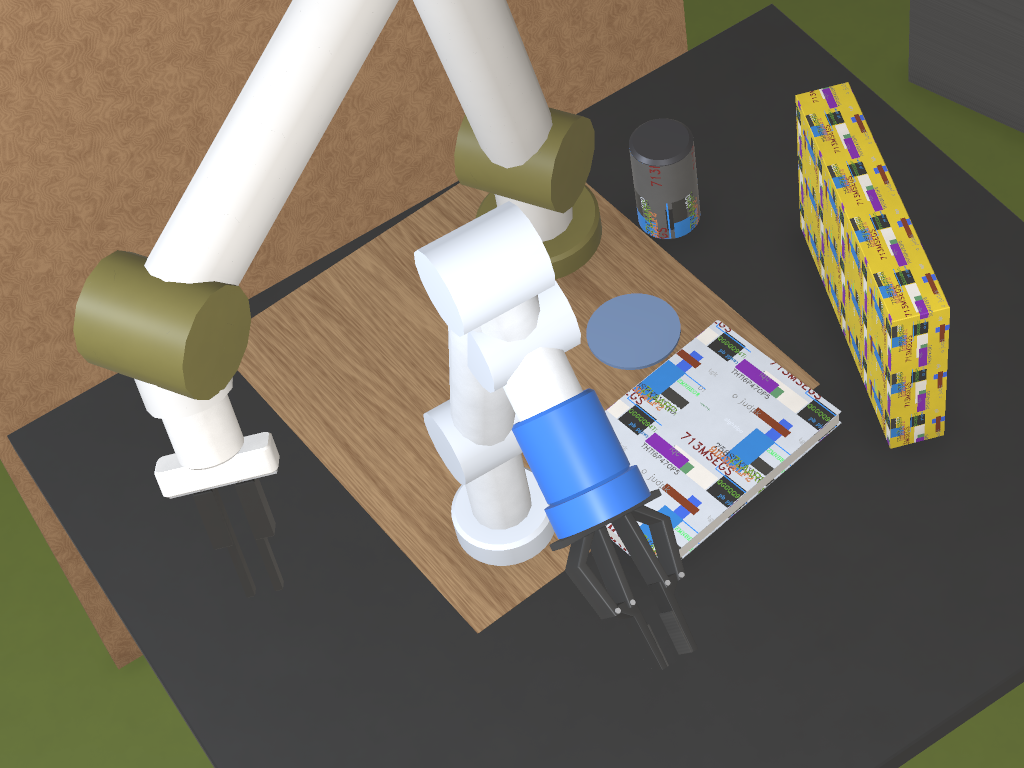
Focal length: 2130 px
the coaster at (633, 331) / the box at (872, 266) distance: 0.32 metres
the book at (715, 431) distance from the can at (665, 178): 0.28 metres
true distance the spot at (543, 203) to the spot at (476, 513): 0.34 metres
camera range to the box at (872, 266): 1.94 metres
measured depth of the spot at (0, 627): 3.00 metres
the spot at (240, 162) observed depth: 1.75 metres
